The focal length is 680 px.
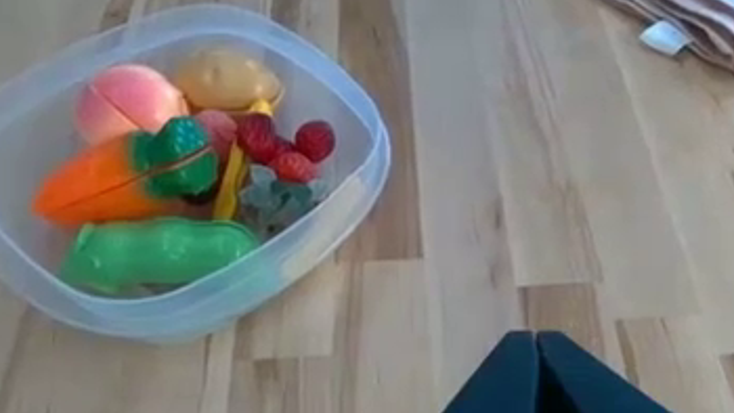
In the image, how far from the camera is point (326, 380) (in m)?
0.296

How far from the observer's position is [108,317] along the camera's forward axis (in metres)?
0.300

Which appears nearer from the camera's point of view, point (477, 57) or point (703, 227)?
point (703, 227)

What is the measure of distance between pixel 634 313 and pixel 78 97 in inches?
11.09

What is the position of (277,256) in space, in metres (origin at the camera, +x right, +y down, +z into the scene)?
(-0.036, 0.022, 0.298)

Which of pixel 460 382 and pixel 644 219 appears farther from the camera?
pixel 644 219

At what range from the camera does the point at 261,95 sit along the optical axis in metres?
0.362

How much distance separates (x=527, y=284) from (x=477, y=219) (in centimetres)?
4.5

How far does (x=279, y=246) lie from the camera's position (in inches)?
11.65

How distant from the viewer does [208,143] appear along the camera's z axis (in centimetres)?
31.7

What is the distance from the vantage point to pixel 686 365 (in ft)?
0.946

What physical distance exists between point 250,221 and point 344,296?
0.181ft

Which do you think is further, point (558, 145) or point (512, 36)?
point (512, 36)

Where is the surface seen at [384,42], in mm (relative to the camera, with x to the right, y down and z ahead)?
(13, -102, 439)

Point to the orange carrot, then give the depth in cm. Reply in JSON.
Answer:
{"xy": [108, 181], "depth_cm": 31.4}

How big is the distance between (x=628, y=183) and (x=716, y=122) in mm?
79

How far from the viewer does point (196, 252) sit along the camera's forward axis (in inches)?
12.18

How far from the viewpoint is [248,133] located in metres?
0.331

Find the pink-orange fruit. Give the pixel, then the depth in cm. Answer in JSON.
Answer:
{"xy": [126, 101], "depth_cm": 33.8}

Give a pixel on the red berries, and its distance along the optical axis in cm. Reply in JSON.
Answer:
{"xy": [269, 141], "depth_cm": 33.2}

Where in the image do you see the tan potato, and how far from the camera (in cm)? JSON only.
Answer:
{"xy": [229, 78], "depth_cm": 36.0}

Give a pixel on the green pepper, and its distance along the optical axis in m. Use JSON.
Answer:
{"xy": [154, 252], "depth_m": 0.311}
